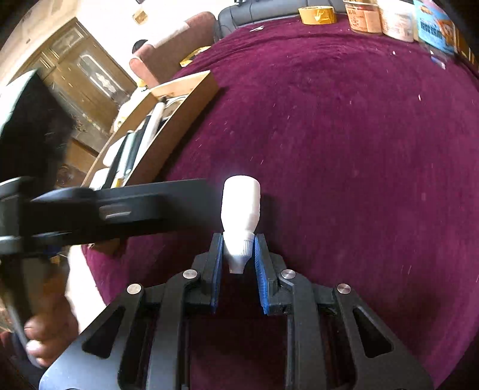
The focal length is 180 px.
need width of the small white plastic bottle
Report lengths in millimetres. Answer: 22 millimeters
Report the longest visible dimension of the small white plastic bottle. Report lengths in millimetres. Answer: 64 millimeters
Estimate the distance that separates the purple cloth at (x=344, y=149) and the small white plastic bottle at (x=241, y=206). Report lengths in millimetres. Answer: 98 millimeters
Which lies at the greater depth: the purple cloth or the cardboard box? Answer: the cardboard box
